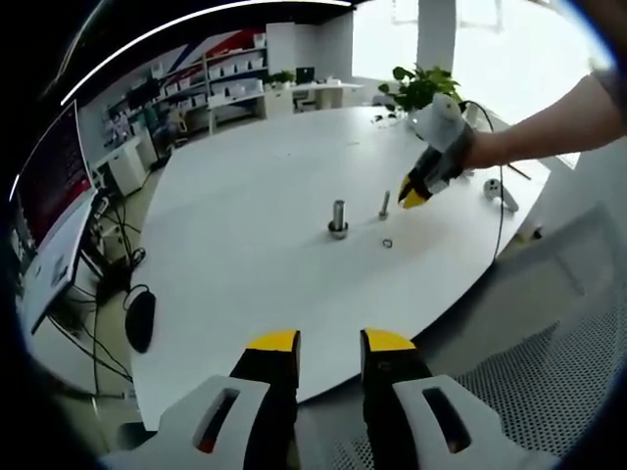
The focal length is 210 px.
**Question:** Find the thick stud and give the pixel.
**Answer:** (338,217)

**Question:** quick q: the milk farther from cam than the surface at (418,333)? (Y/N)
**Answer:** I can't find the milk in this picture.

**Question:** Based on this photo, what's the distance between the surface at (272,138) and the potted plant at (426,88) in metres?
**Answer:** 0.729 m

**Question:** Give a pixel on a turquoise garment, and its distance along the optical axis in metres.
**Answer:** I can't spot any turquoise garment.

